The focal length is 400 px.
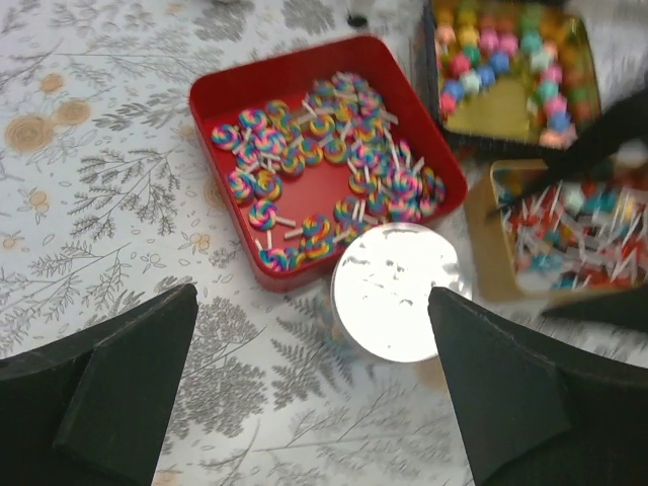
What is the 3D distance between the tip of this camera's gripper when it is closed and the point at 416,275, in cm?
11.2

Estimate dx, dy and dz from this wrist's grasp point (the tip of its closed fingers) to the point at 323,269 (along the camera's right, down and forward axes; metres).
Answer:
(0.007, 0.000, 0.165)

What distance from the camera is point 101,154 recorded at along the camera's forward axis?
0.353m

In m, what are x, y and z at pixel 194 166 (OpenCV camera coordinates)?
(-0.110, -0.073, 0.360)

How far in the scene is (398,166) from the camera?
1.175 feet

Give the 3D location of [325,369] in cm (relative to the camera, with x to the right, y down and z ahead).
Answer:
(0.8, 9.9, 32.0)

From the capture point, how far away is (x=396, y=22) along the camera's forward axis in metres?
0.445

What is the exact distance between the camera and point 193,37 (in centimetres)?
40.4

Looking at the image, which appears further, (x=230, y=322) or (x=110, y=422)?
(x=230, y=322)

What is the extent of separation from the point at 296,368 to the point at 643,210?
0.372 m

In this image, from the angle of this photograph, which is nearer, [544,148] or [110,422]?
[110,422]

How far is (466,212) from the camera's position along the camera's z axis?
378 millimetres

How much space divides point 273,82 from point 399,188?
0.499ft

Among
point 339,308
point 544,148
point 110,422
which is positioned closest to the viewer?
point 110,422

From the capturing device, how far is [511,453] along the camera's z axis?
0.287 feet

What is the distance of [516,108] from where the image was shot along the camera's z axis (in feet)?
1.394

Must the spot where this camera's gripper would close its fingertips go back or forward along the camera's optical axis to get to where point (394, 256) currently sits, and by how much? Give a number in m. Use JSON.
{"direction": "forward", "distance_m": 0.096}

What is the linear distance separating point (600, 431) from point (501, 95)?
44.4 centimetres

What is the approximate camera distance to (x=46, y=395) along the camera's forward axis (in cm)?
6.7

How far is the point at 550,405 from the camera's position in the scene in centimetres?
7.3

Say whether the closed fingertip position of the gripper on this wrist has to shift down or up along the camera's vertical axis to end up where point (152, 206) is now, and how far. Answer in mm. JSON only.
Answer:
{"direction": "up", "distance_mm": 53}

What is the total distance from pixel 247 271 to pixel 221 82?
163 millimetres

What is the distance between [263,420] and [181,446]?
0.062 meters

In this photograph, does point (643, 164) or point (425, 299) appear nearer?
point (425, 299)

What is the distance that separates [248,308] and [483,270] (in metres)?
0.208

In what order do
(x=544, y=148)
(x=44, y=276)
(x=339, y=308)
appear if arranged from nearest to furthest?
(x=339, y=308) → (x=44, y=276) → (x=544, y=148)

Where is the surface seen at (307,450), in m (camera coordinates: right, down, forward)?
(-0.007, 0.155, 0.300)
